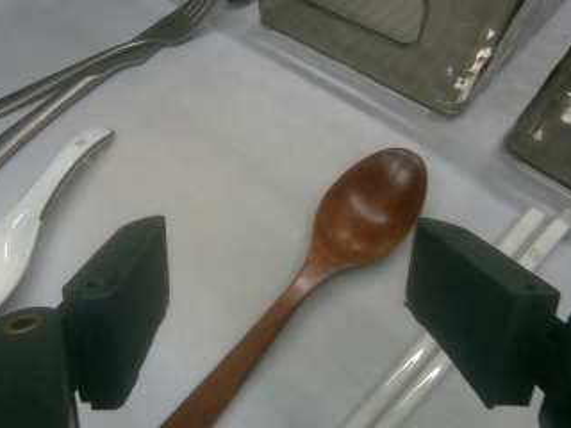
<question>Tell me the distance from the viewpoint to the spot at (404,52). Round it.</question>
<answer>0.21 m.</answer>
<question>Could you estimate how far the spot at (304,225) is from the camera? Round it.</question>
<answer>0.19 m.</answer>
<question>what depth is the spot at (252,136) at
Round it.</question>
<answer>0.22 m.</answer>
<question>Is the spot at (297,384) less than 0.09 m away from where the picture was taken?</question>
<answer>No.</answer>
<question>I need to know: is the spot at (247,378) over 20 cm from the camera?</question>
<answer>No.</answer>
